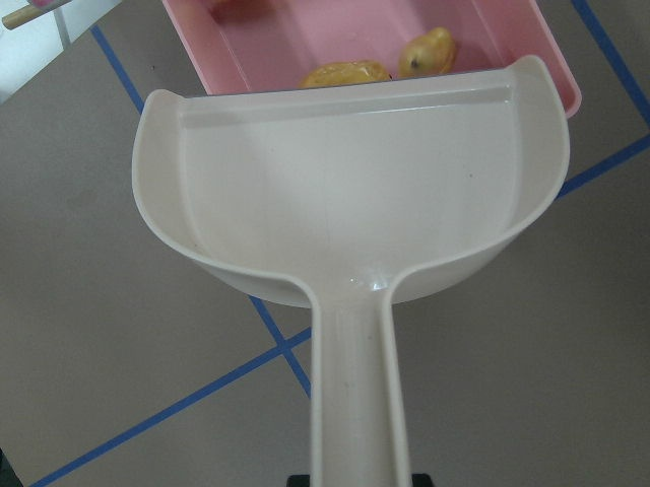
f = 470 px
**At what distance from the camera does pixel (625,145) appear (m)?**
0.408 metres.

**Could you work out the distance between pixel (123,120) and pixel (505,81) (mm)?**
402 millimetres.

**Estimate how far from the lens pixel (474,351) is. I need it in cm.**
45.2 centimetres.

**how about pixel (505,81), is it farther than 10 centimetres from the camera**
Yes.

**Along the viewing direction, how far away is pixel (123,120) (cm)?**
50.2 centimetres.

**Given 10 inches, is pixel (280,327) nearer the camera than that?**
No.

